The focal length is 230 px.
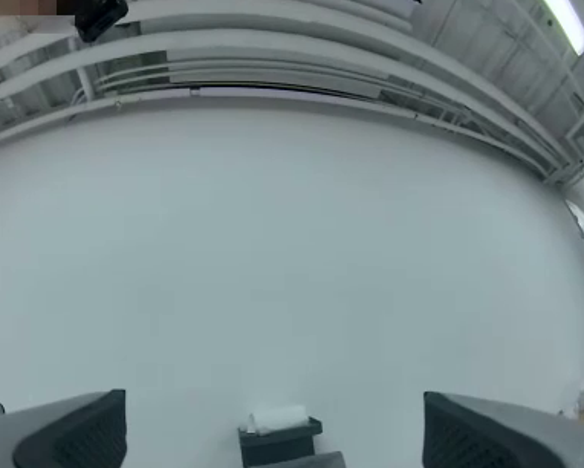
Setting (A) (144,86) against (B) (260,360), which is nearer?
(B) (260,360)

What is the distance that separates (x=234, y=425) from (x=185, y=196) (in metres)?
0.732

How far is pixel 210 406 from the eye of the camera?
412 mm

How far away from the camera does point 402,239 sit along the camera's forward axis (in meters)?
0.885

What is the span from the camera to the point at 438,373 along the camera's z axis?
59.3 cm

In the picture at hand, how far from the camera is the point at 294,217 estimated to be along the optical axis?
0.815 metres

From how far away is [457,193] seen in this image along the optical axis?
1.242 m

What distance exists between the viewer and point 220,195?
80.9 centimetres

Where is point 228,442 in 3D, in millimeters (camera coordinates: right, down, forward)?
(-133, 464, 371)

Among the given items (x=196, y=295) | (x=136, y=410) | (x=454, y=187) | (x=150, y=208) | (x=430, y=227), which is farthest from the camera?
(x=454, y=187)

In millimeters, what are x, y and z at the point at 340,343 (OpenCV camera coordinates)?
(139, 294, 584)

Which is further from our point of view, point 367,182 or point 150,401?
point 367,182

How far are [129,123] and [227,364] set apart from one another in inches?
49.36

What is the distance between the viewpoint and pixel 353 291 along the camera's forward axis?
69.5 centimetres

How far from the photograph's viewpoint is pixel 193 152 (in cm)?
92.9

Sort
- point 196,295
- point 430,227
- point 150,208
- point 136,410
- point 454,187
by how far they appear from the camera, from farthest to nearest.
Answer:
point 454,187 > point 430,227 > point 150,208 > point 196,295 > point 136,410

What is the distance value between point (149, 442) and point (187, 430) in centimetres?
10.1

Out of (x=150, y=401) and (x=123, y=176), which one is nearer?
(x=150, y=401)

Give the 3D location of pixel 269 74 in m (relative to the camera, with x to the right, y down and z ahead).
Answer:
(-0.102, -0.915, 1.232)

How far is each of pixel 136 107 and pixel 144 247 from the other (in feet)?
3.266

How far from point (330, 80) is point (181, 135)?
3.103ft

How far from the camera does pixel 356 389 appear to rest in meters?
0.515

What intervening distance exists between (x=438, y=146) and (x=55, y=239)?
2218 millimetres
